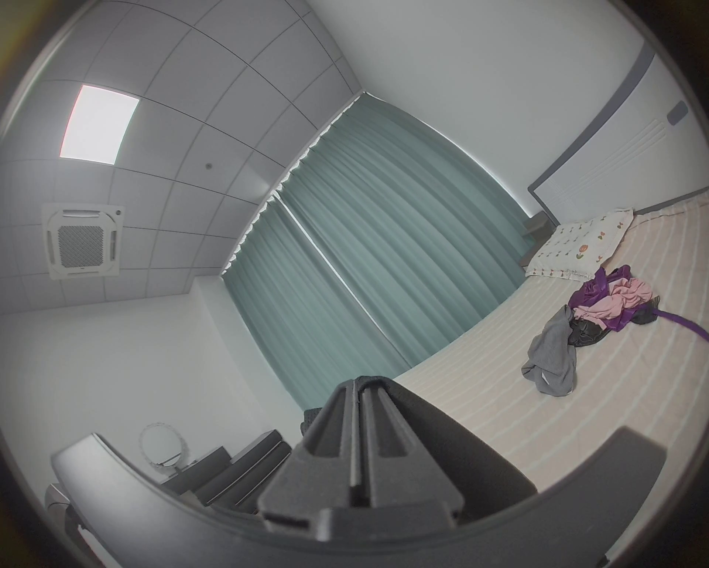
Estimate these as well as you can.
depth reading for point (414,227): 1.6 metres
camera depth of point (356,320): 1.9 metres
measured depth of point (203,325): 2.3 metres
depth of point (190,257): 2.0 metres
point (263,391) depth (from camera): 2.1 metres
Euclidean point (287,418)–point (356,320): 1.6 metres
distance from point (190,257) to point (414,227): 2.7 metres
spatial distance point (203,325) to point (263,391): 1.3 metres
